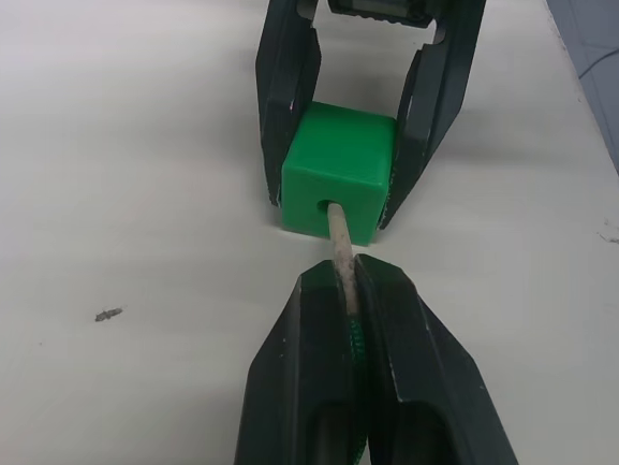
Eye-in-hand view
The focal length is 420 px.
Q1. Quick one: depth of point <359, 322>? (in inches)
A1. 3.0 inches

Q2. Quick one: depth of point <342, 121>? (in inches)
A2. 4.8 inches

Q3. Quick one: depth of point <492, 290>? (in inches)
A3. 4.8 inches

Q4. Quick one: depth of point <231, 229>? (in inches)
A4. 5.3 inches

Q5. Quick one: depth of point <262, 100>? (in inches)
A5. 4.6 inches

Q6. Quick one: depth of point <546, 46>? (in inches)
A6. 7.5 inches

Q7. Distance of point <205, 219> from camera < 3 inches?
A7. no

